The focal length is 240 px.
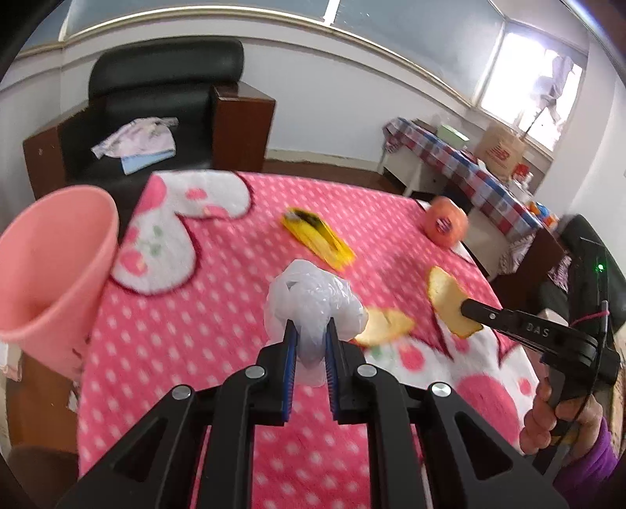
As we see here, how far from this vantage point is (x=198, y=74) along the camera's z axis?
767 millimetres

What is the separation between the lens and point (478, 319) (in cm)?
18.3

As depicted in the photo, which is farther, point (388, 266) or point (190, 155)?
point (190, 155)

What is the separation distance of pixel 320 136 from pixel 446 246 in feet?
4.798

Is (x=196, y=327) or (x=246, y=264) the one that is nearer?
(x=196, y=327)

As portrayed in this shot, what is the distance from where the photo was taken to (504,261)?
0.970m

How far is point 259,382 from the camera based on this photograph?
0.069m

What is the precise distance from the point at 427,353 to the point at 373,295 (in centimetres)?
8.5

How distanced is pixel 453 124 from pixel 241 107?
2.098 metres

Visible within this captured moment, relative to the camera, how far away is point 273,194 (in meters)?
0.320

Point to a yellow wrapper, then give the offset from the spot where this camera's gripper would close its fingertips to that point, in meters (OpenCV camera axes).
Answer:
(317, 237), offset (0.006, -0.065, 0.127)

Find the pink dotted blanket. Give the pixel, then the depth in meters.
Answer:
(219, 320), 0.185 meters

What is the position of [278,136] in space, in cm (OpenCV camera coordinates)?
(-21.5, -85.0, 141.6)

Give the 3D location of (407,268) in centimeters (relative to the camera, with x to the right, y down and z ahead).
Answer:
(12.5, 0.3, 29.7)

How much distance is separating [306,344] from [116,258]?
20.3cm

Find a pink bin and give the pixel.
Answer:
(51, 269)

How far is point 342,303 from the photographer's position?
12.8 centimetres

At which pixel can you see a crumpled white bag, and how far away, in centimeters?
(313,301), 11.9 centimeters

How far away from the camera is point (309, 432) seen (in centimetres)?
14.1

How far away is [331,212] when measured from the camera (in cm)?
33.1

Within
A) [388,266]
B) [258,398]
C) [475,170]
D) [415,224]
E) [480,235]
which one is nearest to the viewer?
[258,398]
